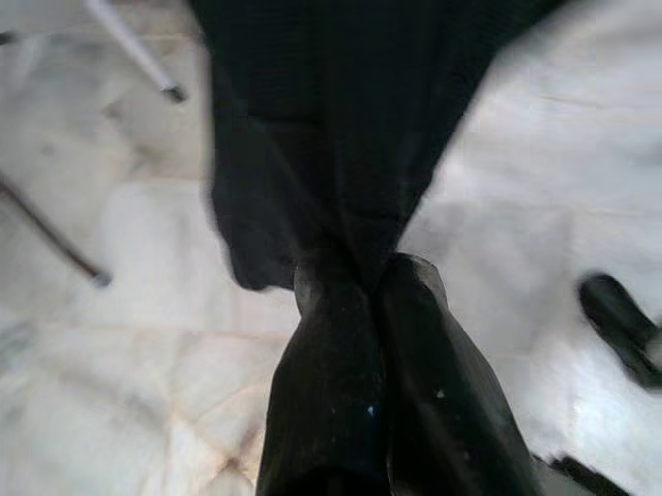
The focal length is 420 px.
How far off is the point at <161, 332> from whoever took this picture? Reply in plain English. Measured from the camera, the point at <161, 332> is 77.6 cm away.
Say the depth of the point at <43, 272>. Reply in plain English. The point at <43, 272> lies at roughly 83.7 cm from the camera.
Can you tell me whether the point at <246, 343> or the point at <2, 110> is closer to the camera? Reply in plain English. Comparing how far the point at <246, 343> and the point at <2, 110> are from the camera, the nearer is the point at <246, 343>.
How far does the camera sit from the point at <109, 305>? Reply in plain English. The camera sees the point at <109, 305> at a depth of 80.6 cm.
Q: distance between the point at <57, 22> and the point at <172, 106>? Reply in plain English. The segment joining the point at <57, 22> and the point at <172, 106> has a length of 35.5 cm.
